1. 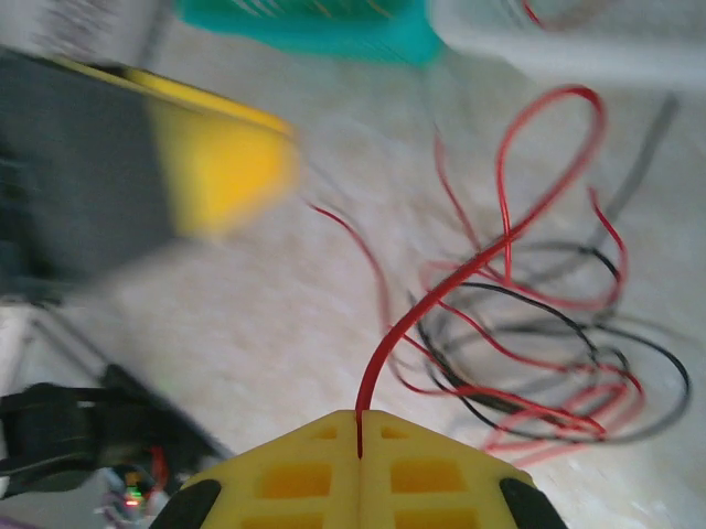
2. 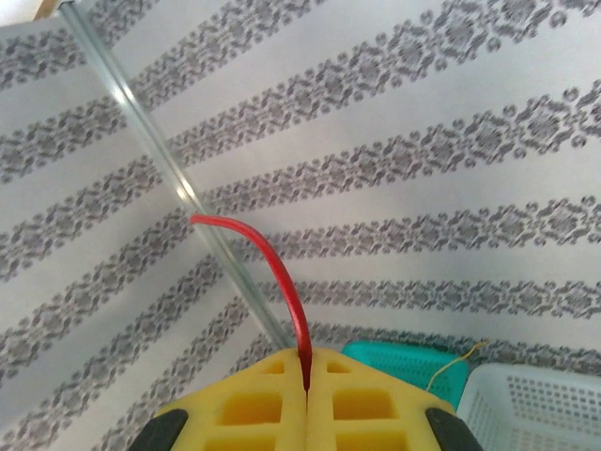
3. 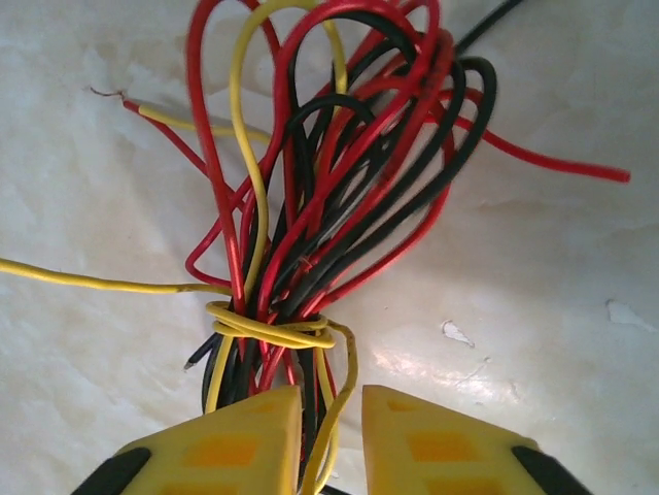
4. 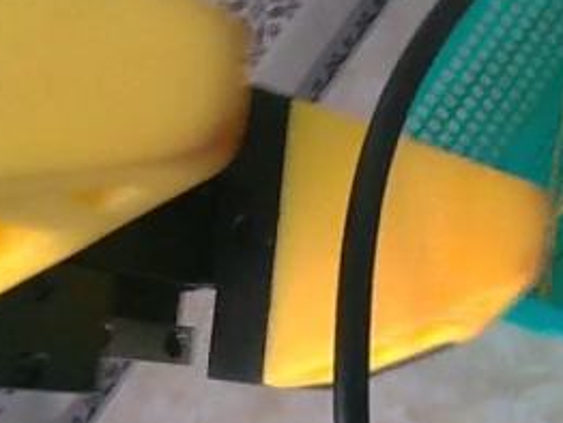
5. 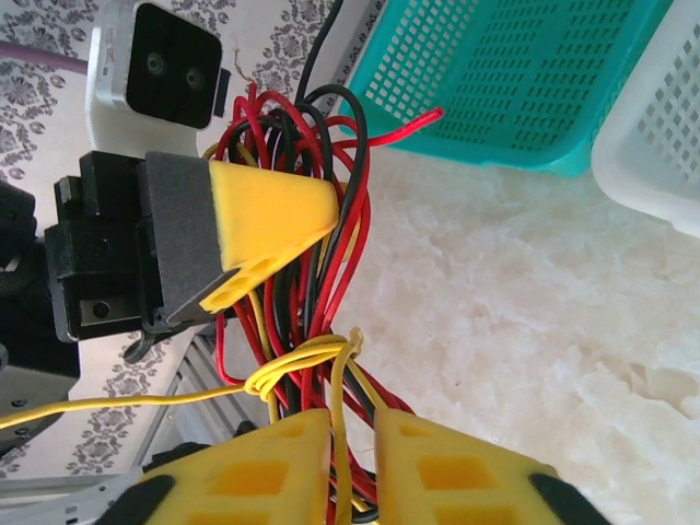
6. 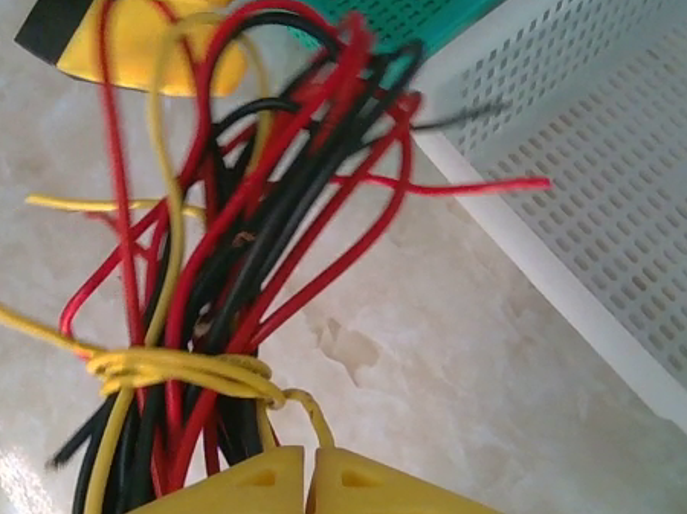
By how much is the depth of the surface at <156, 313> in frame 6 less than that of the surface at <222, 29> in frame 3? 2.1cm
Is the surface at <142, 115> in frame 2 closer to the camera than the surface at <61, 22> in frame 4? no
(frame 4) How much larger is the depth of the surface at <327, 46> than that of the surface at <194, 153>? 82.1cm
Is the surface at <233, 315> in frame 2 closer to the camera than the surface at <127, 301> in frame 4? no
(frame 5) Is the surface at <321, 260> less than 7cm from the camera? no
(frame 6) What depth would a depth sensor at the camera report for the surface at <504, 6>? 33.3cm
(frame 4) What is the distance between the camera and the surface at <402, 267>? 14.7cm
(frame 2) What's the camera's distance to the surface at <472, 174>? 50.4cm
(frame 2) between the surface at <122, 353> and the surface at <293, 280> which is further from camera the surface at <293, 280>
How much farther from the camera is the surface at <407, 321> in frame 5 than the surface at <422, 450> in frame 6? 9.0cm
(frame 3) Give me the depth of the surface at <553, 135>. 12.2cm
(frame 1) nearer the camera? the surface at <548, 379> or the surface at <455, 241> the surface at <548, 379>
